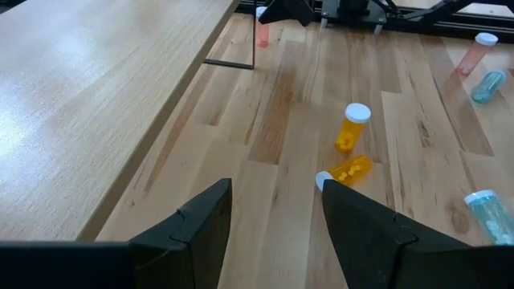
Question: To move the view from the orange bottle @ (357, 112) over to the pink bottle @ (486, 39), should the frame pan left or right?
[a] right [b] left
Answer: [a]

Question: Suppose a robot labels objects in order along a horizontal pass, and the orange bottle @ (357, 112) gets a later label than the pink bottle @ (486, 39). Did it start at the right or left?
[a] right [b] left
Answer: [a]

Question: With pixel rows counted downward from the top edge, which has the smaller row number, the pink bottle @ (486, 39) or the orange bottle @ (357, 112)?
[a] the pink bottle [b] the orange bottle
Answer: [a]

